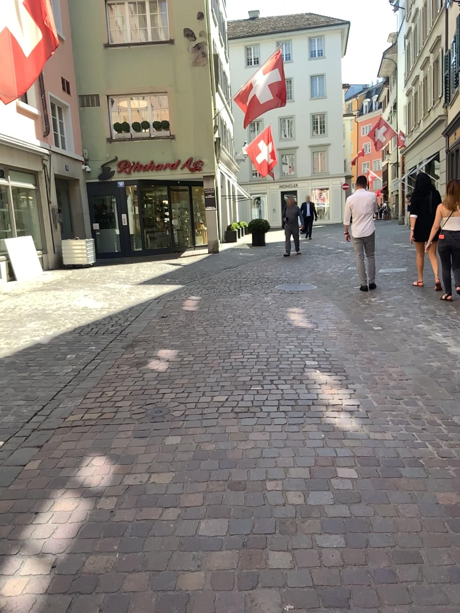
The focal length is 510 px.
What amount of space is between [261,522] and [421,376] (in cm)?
230

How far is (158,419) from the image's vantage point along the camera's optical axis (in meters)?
3.39

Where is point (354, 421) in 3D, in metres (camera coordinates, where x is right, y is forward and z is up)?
(0.77, 3.20, -0.73)

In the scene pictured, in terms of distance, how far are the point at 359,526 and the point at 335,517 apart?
4.4 inches

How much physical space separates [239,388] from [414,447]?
1424 millimetres

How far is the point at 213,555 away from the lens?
2.00 metres

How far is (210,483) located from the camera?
8.33ft

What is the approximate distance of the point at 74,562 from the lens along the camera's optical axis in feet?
6.61

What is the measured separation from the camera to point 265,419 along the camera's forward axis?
3287 mm

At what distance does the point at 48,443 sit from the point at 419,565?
2.21 meters

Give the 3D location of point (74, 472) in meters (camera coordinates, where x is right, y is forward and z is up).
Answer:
(-0.84, 2.76, -0.90)

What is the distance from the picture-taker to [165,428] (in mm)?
3234

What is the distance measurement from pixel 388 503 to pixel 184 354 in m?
2.83

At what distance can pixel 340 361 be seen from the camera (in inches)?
175

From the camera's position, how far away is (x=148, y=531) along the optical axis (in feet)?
7.16

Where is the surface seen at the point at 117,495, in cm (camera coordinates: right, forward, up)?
(-55, 249, -93)

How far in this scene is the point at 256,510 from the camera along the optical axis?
2.30 metres
